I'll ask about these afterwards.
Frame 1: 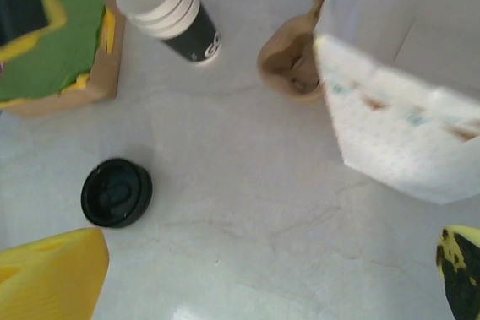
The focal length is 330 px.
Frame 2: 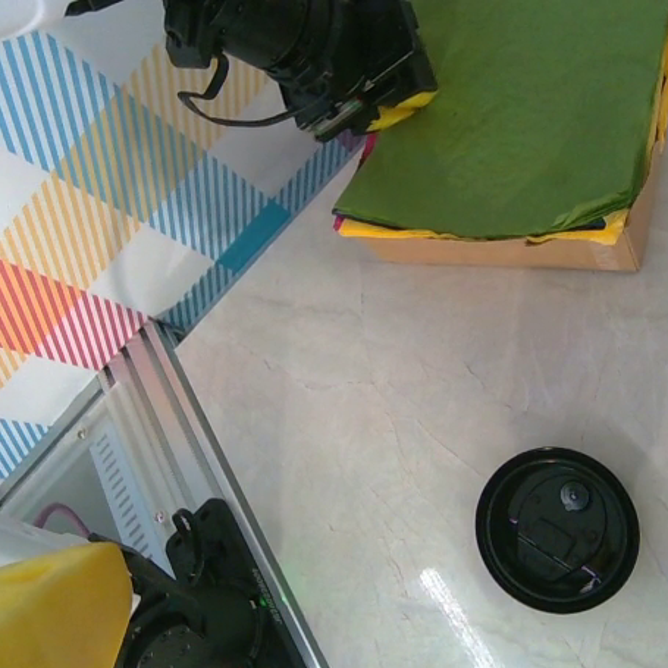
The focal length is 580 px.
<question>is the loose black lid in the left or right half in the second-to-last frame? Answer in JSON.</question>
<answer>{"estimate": "left"}</answer>
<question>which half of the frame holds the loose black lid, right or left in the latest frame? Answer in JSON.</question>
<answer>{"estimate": "right"}</answer>
